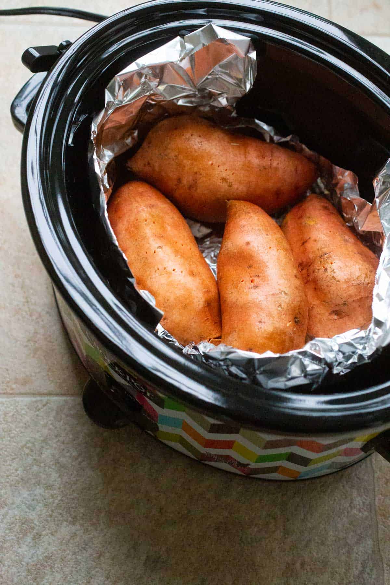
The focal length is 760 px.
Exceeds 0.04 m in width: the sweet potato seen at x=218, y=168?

yep

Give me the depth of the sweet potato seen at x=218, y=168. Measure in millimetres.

624 mm

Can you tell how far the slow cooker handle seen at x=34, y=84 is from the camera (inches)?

23.0 in

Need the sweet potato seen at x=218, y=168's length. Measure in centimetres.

14.9 cm

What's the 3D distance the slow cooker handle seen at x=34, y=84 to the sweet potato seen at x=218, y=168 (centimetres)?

16.0 cm

